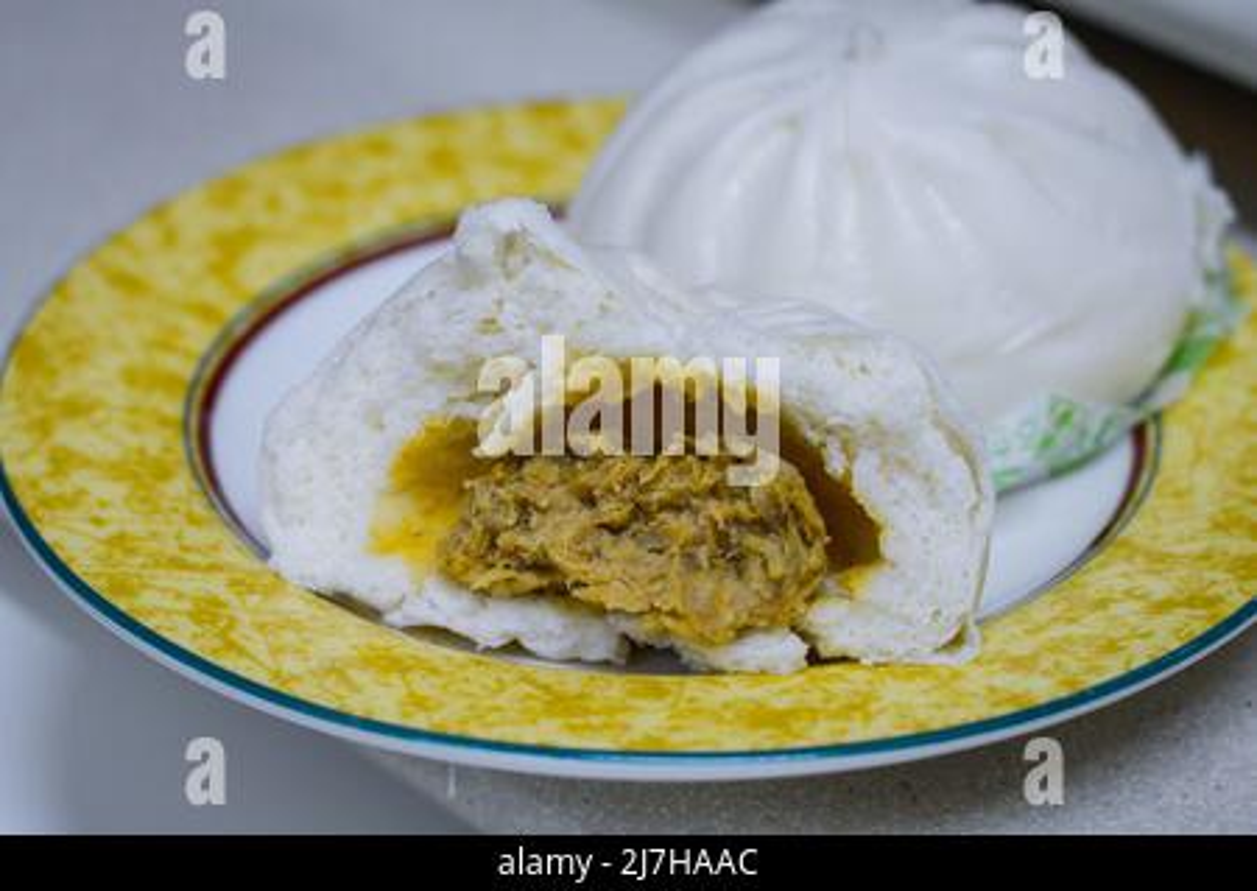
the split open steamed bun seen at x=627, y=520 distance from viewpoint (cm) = 40.6
